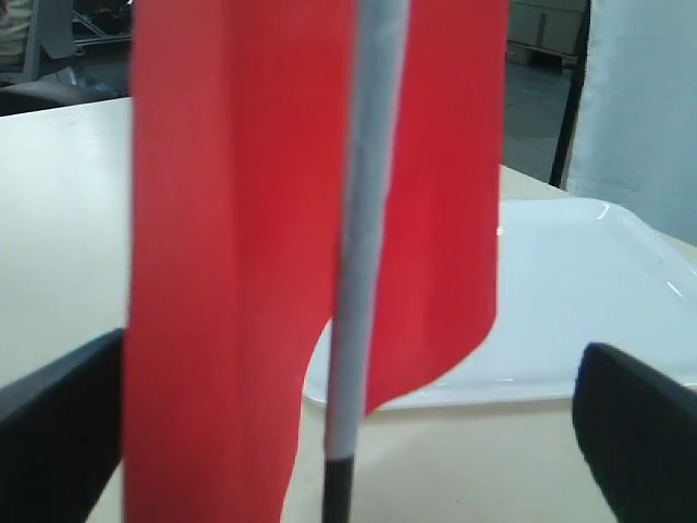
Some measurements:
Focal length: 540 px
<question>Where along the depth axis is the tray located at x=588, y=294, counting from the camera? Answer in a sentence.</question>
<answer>In camera coordinates, the tray located at x=588, y=294 has a depth of 35.8cm.</answer>
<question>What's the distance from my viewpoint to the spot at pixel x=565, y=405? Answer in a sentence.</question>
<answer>The spot at pixel x=565, y=405 is at a depth of 10.1cm.</answer>
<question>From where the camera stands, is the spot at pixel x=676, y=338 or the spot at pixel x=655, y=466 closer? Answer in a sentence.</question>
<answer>Of the spot at pixel x=676, y=338 and the spot at pixel x=655, y=466, the camera is closer to the spot at pixel x=655, y=466.</answer>
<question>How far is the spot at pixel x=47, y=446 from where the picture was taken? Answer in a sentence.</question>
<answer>The spot at pixel x=47, y=446 has a depth from the camera of 7.3cm.</answer>
